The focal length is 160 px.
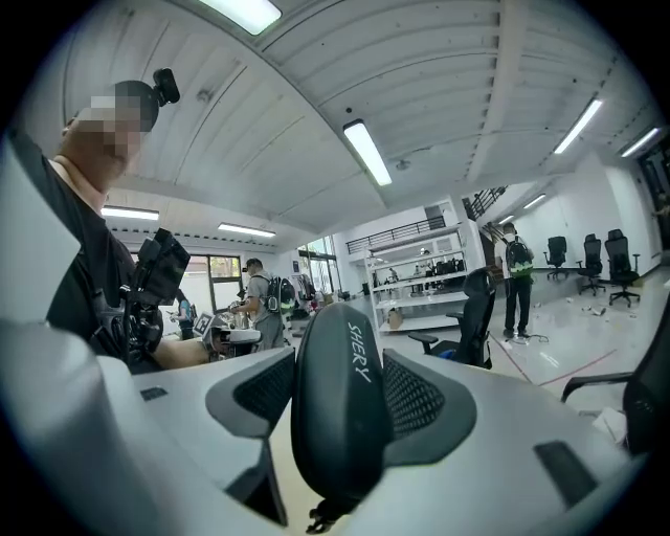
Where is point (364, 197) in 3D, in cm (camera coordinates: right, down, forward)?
(89.5, -207.6, 421.4)

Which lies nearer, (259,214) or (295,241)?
(259,214)

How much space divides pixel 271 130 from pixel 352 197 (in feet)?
9.007

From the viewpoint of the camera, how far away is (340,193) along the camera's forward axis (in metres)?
3.860

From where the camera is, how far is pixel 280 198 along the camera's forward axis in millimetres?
3609

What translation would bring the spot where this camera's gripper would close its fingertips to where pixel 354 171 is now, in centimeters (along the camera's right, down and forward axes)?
(46.2, -219.7, 297.0)

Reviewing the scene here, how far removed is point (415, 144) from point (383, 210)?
2.533 metres

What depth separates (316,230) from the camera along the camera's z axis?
5895mm

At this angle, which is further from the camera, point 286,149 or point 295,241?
point 295,241

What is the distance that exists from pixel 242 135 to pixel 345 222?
13.971 ft

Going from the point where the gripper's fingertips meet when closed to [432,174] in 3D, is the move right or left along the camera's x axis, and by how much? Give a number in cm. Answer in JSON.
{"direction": "right", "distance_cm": 262.7}

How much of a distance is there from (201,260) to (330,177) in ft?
17.561

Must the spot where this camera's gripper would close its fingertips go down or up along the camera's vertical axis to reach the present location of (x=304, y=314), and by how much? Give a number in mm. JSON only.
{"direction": "down", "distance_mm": 2204}

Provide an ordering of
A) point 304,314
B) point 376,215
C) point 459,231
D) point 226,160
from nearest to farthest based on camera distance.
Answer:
1. point 226,160
2. point 459,231
3. point 376,215
4. point 304,314

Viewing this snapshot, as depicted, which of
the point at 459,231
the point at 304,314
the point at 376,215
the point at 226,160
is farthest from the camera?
the point at 304,314

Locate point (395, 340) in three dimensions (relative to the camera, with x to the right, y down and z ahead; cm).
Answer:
(166.8, 190.2, 390.3)

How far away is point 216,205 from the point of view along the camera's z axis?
2.846m

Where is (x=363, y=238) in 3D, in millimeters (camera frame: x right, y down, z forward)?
(2015, -2127, 10231)

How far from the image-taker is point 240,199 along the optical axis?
3.230 metres

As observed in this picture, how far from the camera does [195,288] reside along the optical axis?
456.8cm

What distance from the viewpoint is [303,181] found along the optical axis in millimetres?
3157

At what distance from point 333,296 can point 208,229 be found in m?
6.959

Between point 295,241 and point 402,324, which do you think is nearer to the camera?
point 402,324

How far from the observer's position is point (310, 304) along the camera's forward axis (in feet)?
27.024

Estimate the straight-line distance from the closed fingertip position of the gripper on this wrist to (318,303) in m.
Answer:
8.717

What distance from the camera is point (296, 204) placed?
403.8cm

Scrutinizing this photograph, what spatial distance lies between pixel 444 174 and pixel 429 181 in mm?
456
